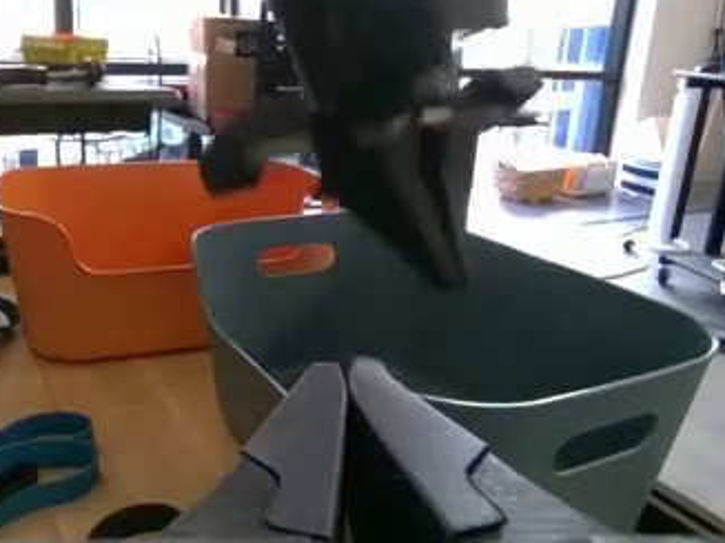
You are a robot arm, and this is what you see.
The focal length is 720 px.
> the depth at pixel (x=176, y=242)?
~687 mm
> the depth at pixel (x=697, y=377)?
~328 mm
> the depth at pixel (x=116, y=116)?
~1098 mm
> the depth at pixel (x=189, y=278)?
~519 mm
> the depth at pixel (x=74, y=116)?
~1058 mm
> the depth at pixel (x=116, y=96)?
~1091 mm
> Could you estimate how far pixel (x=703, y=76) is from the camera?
~3448 mm
